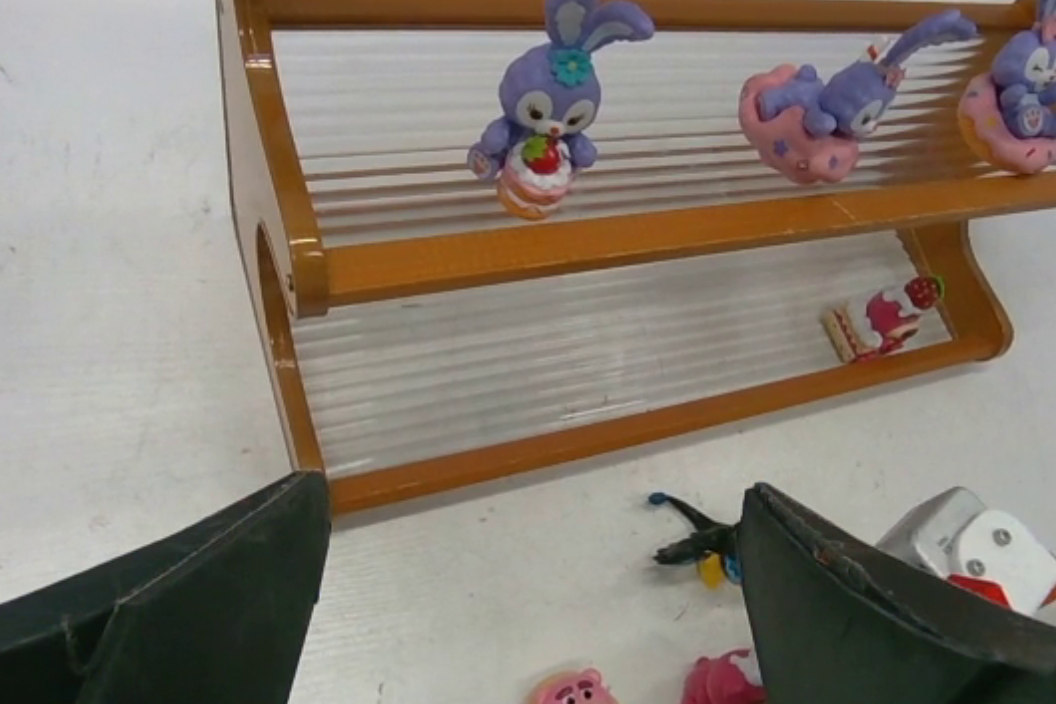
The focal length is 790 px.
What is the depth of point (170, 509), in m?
0.369
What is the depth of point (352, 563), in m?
0.386
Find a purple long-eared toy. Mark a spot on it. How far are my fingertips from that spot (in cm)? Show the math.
Where the fingertips would meet: at (529, 495), depth ≈ 14.9 cm
Purple long-eared toy: at (535, 146), depth ≈ 28.1 cm
Ahead = object depth − fingertip depth = 28.1 − 14.9 = 13.2 cm
Right of the fingertips ≈ -0.2 cm
Down from the fingertips ≈ -11.0 cm
Distance = √(ahead² + right² + down²) = √(13.2² + (-0.2)² + (-11.0)²) = 17.2 cm
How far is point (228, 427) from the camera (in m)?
0.392
